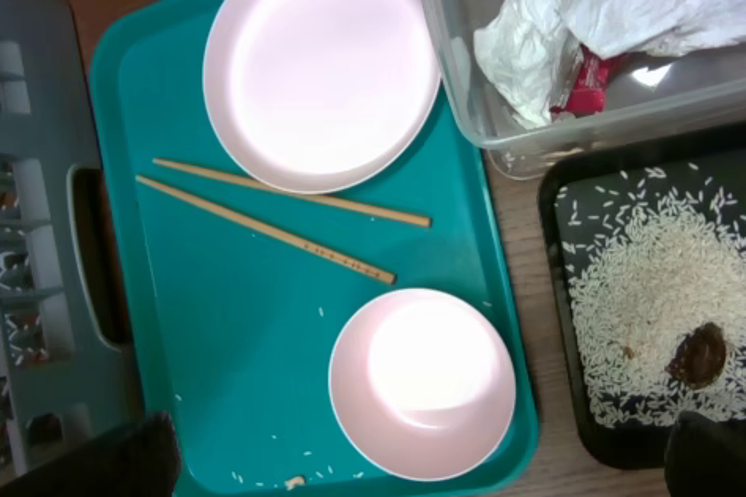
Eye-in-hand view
Question: Check whether the end effector's approach axis comes within 4.6 cm of the plate seen at column 320, row 65.
Answer: no

Question: Sideways, where's the teal tray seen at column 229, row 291 compared to the fingertips? Round it.
Answer: 15 cm to the left

Question: From where this photo was taken, how far away is the plate seen at column 320, row 65? Round it.
Answer: 38 cm

Question: How far is it from the fingertips to the pink bowl seen at column 421, row 377? Round it.
Answer: 27 cm

Question: The teal tray: how far in front of the fingers, along the direction the hand points? Round it.
Answer: 28 cm

